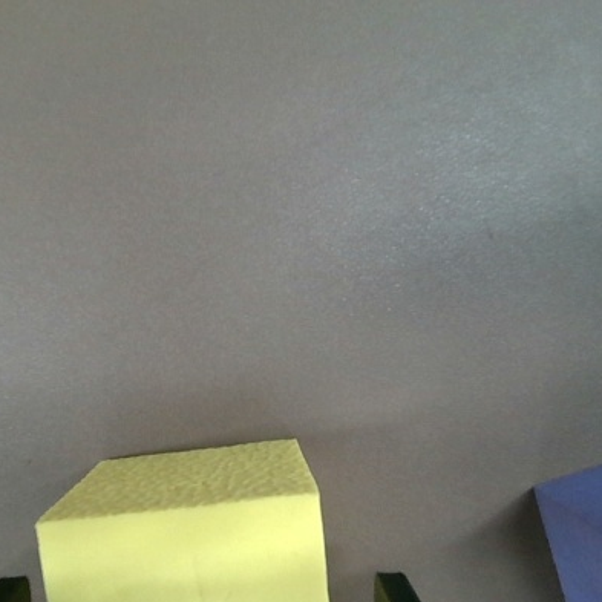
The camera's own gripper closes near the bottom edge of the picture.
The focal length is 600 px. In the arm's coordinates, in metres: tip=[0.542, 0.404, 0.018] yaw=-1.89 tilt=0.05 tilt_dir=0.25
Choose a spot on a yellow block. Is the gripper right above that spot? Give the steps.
Yellow block: pixel (190, 590)
Where the gripper would land: (203, 585)
Error right in the image ≈ 0.002 m
Error up in the image ≈ 0.017 m
Image right, in the arm's axes = (cos(yaw), sin(yaw)) = (cos(-1.89), sin(-1.89)) = (-0.314, -0.949)
Image up, in the arm's axes = (-sin(yaw), cos(yaw)) = (0.949, -0.314)
Move = error right × image right + error up × image up = 0.002 × (-0.314, -0.949) + 0.017 × (0.949, -0.314) = (0.016, -0.007) m
Goal = tip + move = (0.542, 0.404) + (0.016, -0.007) = (0.558, 0.397) m
Distance to move = √(0.016² + (-0.007)²) = 0.017 m
Lined up (within 0.02 m)? 0.017 < 0.02, so yes
